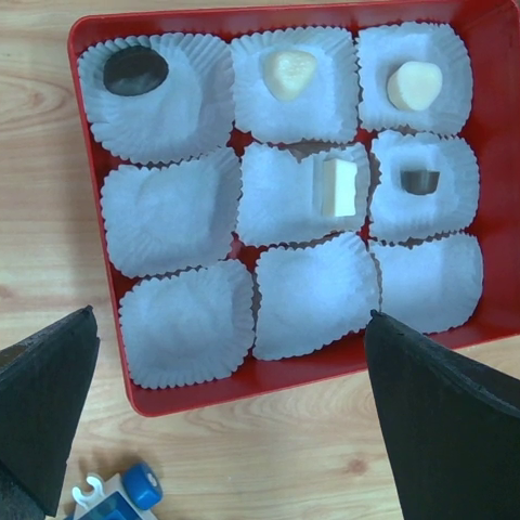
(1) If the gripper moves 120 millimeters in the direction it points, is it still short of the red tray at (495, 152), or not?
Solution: yes
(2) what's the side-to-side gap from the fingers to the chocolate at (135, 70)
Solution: left: 54 millimeters
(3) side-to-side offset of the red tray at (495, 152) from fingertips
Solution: right: 167 millimeters
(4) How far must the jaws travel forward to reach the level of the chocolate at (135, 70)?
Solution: 166 millimeters
